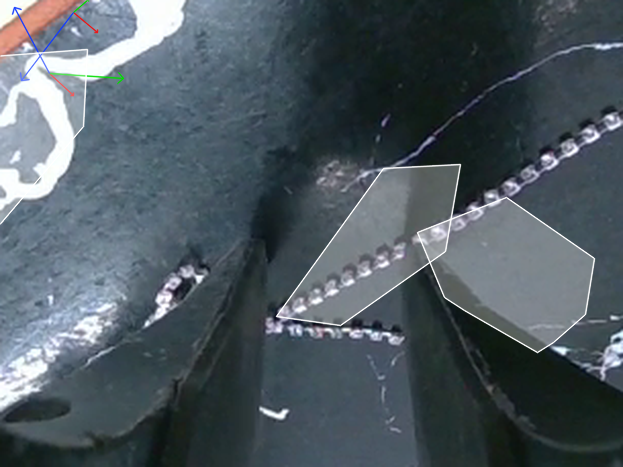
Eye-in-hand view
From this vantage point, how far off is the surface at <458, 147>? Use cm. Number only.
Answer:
13.6
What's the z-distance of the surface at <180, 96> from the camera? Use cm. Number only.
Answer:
13.6
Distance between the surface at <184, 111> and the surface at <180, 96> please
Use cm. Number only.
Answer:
0.3
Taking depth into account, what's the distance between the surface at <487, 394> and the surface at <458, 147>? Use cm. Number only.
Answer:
6.5
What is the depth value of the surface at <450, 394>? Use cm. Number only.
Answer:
8.6
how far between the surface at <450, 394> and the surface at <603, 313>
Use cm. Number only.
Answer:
8.1
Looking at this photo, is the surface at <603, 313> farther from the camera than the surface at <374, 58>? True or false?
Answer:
true
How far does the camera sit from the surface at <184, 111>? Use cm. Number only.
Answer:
13.8
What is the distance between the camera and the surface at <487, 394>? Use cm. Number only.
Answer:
7.9
